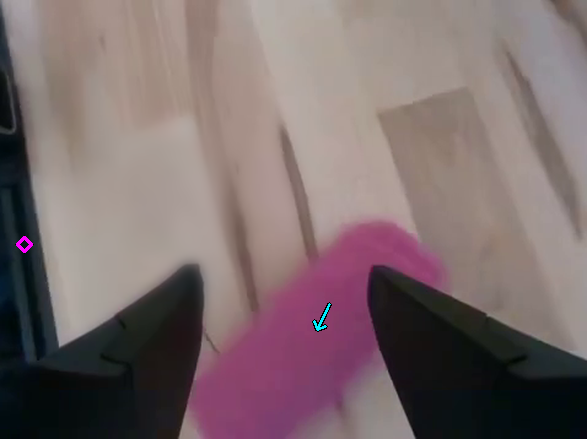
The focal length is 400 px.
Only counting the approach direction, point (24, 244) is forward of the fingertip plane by 0.102 m.
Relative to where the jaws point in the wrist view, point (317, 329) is 0.052 m down.
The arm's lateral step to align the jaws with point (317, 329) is 0.017 m right.
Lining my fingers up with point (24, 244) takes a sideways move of 0.136 m left.
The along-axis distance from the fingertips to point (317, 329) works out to 0.053 m.
